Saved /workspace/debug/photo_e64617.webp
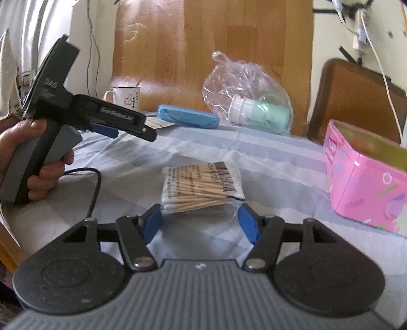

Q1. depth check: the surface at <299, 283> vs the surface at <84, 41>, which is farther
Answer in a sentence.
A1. Comparing the surface at <84, 41> and the surface at <299, 283>, the more distant object is the surface at <84, 41>.

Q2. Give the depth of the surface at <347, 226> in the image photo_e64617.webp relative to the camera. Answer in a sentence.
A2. Measured from the camera, the surface at <347, 226> in the image photo_e64617.webp is 14.5 centimetres away.

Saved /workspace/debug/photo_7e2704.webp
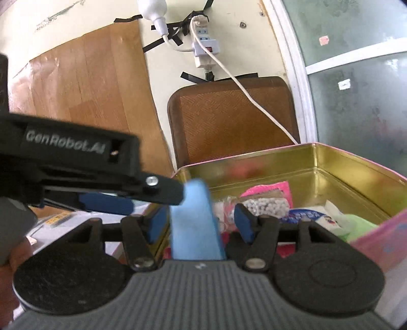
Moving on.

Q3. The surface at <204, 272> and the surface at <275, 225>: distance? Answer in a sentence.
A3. The surface at <204, 272> and the surface at <275, 225> sit about 4.6 centimetres from each other.

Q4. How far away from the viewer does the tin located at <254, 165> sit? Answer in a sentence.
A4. The distance from the camera to the tin located at <254, 165> is 38.2 centimetres.

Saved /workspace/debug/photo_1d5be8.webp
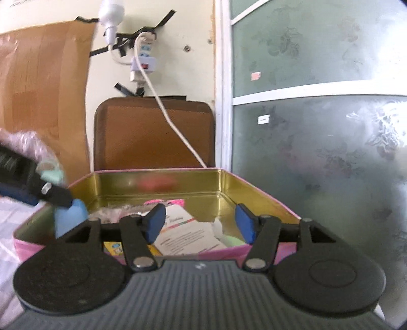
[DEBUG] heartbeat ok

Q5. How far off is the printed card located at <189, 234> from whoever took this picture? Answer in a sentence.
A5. The depth of the printed card located at <189, 234> is 19.9 centimetres.

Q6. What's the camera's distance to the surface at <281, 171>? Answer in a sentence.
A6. In this image, the depth of the surface at <281, 171> is roughly 38.4 centimetres.

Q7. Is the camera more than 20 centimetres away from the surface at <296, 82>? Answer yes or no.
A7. Yes

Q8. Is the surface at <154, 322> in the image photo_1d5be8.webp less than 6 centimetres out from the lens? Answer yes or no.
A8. Yes

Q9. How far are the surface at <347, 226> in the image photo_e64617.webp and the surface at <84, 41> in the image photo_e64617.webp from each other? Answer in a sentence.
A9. The segment joining the surface at <347, 226> in the image photo_e64617.webp and the surface at <84, 41> in the image photo_e64617.webp has a length of 103.3 centimetres.

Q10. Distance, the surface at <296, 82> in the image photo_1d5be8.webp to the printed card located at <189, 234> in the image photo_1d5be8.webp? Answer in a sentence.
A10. The surface at <296, 82> in the image photo_1d5be8.webp and the printed card located at <189, 234> in the image photo_1d5be8.webp are 34.0 centimetres apart.

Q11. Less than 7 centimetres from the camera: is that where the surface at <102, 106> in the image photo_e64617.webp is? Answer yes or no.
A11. No

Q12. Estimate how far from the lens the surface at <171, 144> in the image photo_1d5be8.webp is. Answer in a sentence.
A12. The camera sees the surface at <171, 144> in the image photo_1d5be8.webp at a depth of 54.7 centimetres.

